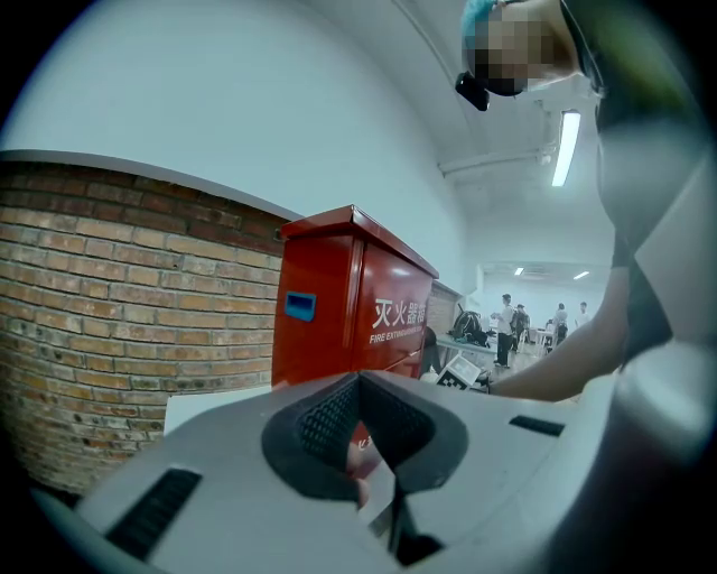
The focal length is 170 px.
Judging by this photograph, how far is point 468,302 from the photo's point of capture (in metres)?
3.095

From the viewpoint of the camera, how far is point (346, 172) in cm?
68.4

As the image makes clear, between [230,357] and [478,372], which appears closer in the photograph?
[478,372]

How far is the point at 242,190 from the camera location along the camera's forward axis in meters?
0.397

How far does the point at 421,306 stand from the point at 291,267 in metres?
0.288

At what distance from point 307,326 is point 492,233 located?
148.16 inches

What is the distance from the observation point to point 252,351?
0.567 metres

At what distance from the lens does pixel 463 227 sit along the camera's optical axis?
2782 millimetres

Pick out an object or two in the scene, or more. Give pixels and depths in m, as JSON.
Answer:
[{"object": "box", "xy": [335, 302], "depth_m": 0.200}]

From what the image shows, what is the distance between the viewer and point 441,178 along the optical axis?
178.2 centimetres

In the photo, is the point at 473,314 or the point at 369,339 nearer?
the point at 369,339

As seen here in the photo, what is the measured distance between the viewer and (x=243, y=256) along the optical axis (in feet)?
1.752

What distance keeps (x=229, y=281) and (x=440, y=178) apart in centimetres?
232.0

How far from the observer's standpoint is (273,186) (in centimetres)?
46.6

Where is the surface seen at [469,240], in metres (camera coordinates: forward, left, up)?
(2.958, -2.263, 0.957)

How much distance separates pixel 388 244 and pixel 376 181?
81.5 centimetres

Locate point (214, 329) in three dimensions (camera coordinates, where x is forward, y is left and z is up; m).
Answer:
(0.468, 0.485, -0.139)

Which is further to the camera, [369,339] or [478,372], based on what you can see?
[478,372]
